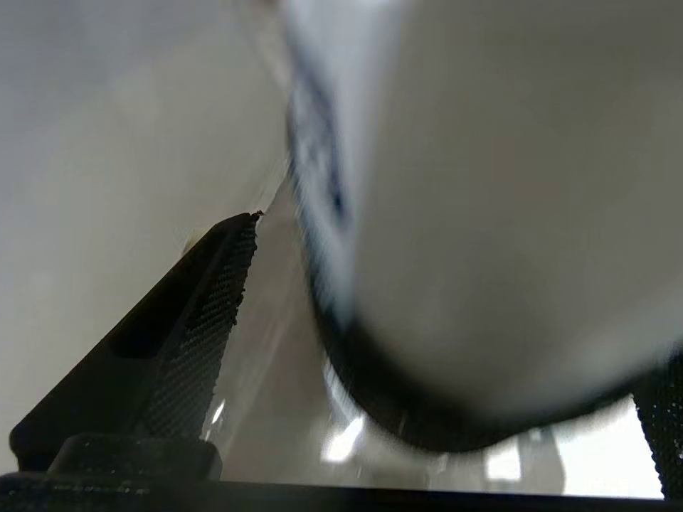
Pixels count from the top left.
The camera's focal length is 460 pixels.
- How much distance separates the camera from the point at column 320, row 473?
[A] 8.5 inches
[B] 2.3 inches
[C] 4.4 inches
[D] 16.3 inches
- A
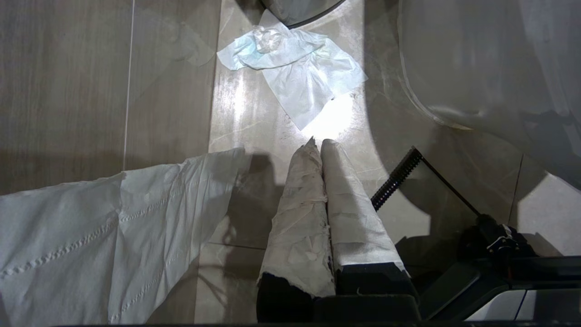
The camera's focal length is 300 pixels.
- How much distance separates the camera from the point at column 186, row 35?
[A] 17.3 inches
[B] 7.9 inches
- A
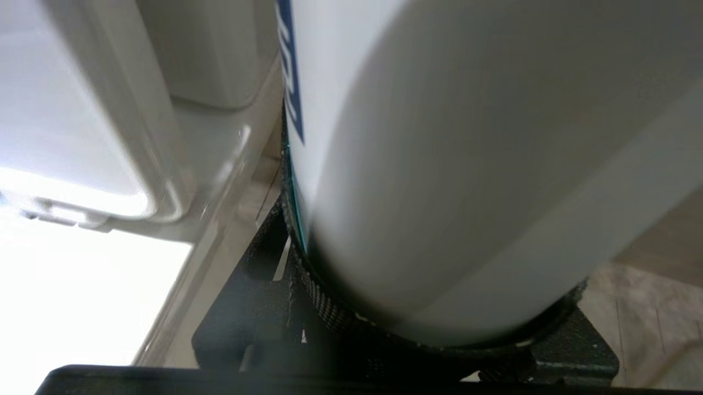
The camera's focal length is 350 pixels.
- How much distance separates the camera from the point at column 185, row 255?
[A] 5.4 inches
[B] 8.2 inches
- B
